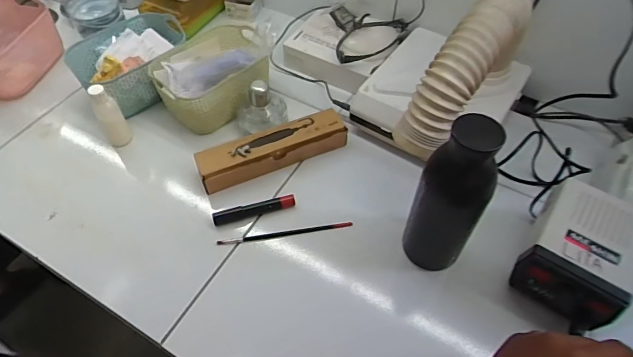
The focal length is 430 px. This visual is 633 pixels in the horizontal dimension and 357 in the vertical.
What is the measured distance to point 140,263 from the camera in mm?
539

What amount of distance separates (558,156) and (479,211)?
184 millimetres

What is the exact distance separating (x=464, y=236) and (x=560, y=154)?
193 mm

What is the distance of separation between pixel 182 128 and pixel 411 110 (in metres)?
0.356

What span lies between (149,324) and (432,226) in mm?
337

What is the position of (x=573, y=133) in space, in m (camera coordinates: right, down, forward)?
(0.390, -0.068, 0.653)

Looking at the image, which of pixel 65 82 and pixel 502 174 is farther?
pixel 65 82

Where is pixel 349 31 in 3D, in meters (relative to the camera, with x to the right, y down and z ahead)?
(0.053, -0.237, 0.695)

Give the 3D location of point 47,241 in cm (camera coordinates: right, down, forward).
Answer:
(-34.4, 8.1, 54.9)

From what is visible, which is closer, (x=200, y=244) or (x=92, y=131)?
(x=200, y=244)

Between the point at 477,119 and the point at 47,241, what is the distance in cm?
53.2

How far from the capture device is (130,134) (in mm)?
630

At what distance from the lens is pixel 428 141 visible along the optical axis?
468 millimetres

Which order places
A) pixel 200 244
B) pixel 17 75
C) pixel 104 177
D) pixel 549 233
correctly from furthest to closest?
pixel 17 75, pixel 104 177, pixel 200 244, pixel 549 233

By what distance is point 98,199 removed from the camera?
1.938 feet

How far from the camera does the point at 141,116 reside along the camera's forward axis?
66.1cm

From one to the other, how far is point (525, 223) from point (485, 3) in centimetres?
27.3

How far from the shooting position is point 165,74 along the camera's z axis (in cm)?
61.7

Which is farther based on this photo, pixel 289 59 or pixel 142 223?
pixel 289 59

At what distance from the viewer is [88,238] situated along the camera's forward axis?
0.555 m

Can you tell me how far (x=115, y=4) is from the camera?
0.746m

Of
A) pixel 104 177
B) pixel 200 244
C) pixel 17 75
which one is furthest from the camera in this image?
pixel 17 75

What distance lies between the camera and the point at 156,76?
2.039 feet
